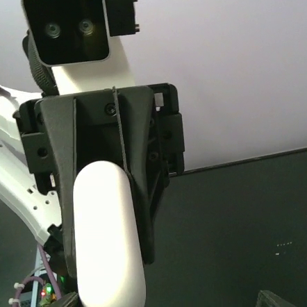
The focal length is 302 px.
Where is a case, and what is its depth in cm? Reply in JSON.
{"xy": [107, 237], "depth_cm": 10.9}
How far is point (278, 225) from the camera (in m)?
0.613
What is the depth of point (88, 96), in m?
0.174
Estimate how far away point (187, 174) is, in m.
0.763
